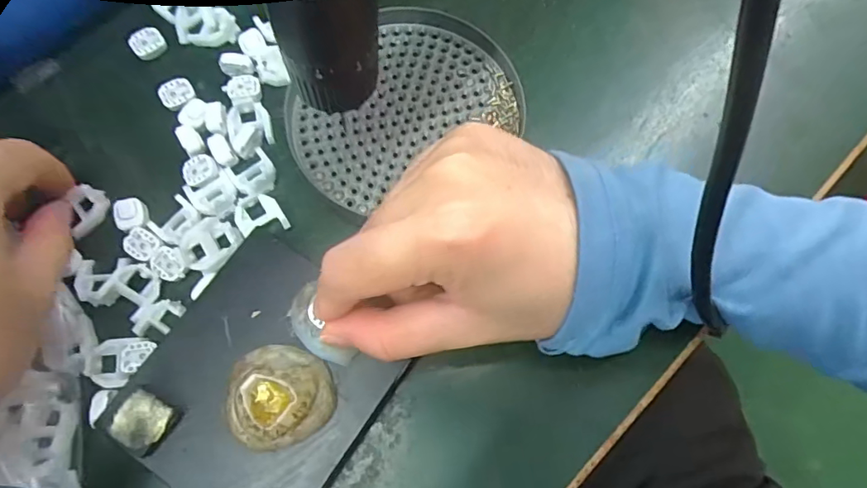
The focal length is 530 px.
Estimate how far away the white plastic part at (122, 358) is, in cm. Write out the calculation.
Edge pixels: (142, 337), (101, 387)
True span ≈ 2.9 cm
Apparent span = √((142 − 101)² + (387 − 337)²) = 65 px
Depth = focal length × true span ÷ apparent span = 530 × 2.9 ÷ 65 = 23.6 cm
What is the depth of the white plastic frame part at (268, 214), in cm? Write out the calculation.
Edge pixels: (234, 220), (282, 210)
True span ≈ 2.4 cm
Apparent span = √((282 − 234)² + (220 − 210)²) = 49 px
Depth = focal length × true span ÷ apparent span = 530 × 2.4 ÷ 49 = 26.0 cm
